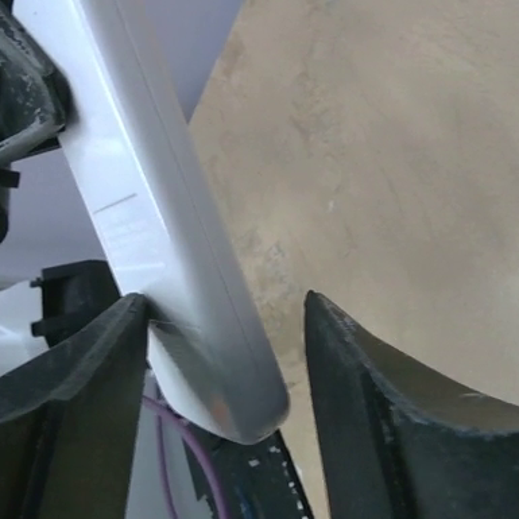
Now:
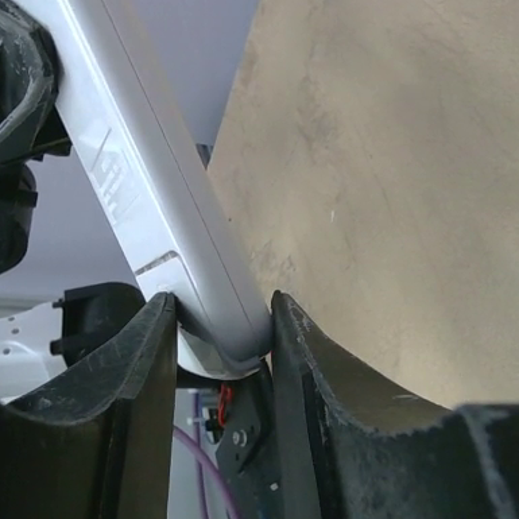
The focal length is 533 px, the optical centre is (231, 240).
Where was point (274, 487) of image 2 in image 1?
[254, 463]
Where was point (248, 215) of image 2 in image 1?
[227, 202]
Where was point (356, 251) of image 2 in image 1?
[357, 239]
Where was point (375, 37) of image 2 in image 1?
[386, 42]
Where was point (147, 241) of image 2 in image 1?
moved
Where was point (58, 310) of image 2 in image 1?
[37, 290]
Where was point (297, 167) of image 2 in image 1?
[289, 158]
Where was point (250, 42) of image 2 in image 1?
[234, 33]
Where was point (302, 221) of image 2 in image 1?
[294, 210]
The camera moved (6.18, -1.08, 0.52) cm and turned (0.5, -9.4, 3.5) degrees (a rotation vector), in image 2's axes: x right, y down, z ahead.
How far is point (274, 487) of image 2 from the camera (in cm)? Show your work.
In image 1: (254, 463)
Lens distortion: small
With the camera's turn undone = (254, 463) rotated by (-0.5, 9.4, -3.5) degrees = (357, 469)
Parallax in x = 357 - 274 = 83 px
Pixels from centre = 357 - 231 = 126 px
Depth = (focal length * move right - pixels from centre * move ahead) / parallax = (533 * 6.18 - 126 * 0.52) / 83 = (3293.94 - 65.52) / 83 = 3228.42 / 83 = 38.9 cm
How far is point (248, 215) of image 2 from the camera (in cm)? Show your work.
In image 1: (227, 202)
Lens distortion: small
With the camera's turn undone = (227, 202) rotated by (-0.5, 9.4, -3.5) degrees = (313, 204)
Parallax in x = 313 - 248 = 65 px
Pixels from centre = 313 - 231 = 82 px
Depth = (focal length * move right - pixels from centre * move ahead) / parallax = (533 * 6.18 - 82 * 0.52) / 65 = (3293.94 - 42.64) / 65 = 3251.3 / 65 = 50.0 cm
